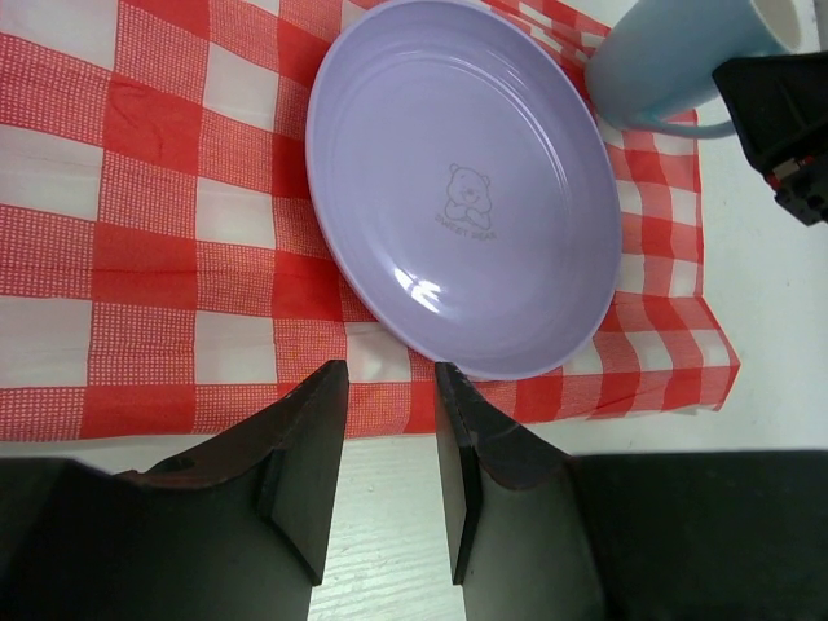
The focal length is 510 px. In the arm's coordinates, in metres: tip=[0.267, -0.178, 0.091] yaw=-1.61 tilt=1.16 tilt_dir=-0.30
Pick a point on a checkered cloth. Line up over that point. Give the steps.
Checkered cloth: pixel (174, 290)
Spot straight below the gripper: (313, 387)
Error right in the picture ≈ -0.057 m
Error up in the picture ≈ 0.032 m
Picture right, in the arm's axes = (cos(yaw), sin(yaw)) = (cos(-1.61), sin(-1.61)) = (-0.039, -0.999)
Picture up, in the arm's axes = (-sin(yaw), cos(yaw)) = (0.999, -0.039)
Move = error right × picture right + error up × picture up = -0.057 × (-0.039, -0.999) + 0.032 × (0.999, -0.039) = (0.034, 0.056) m
Goal = tip + move = (0.267, -0.178) + (0.034, 0.056) = (0.301, -0.122) m
Distance to move = √(0.034² + 0.056²) = 0.066 m
Lined up before the move (within 0.02 m)? 0.066 ≥ 0.02, so no
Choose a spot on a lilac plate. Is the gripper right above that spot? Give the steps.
Lilac plate: pixel (461, 175)
Spot straight below the gripper: (313, 387)
Error right in the picture ≈ 0.079 m
Error up in the picture ≈ 0.116 m
Picture right, in the arm's axes = (cos(yaw), sin(yaw)) = (cos(-1.61), sin(-1.61)) = (-0.039, -0.999)
Picture up, in the arm's axes = (-sin(yaw), cos(yaw)) = (0.999, -0.039)
Move = error right × picture right + error up × picture up = 0.079 × (-0.039, -0.999) + 0.116 × (0.999, -0.039) = (0.113, -0.083) m
Goal = tip + move = (0.267, -0.178) + (0.113, -0.083) = (0.380, -0.261) m
Distance to move = √(0.113² + (-0.083)²) = 0.140 m
Lined up (within 0.02 m)? 0.140 ≥ 0.02, so no
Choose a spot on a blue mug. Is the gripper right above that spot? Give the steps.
Blue mug: pixel (651, 70)
Spot straight below the gripper: (313, 387)
Error right in the picture ≈ 0.187 m
Error up in the picture ≈ 0.192 m
Picture right, in the arm's axes = (cos(yaw), sin(yaw)) = (cos(-1.61), sin(-1.61)) = (-0.039, -0.999)
Picture up, in the arm's axes = (-sin(yaw), cos(yaw)) = (0.999, -0.039)
Move = error right × picture right + error up × picture up = 0.187 × (-0.039, -0.999) + 0.192 × (0.999, -0.039) = (0.185, -0.194) m
Goal = tip + move = (0.267, -0.178) + (0.185, -0.194) = (0.452, -0.372) m
Distance to move = √(0.185² + (-0.194)²) = 0.268 m
Lined up (within 0.02 m)? 0.268 ≥ 0.02, so no
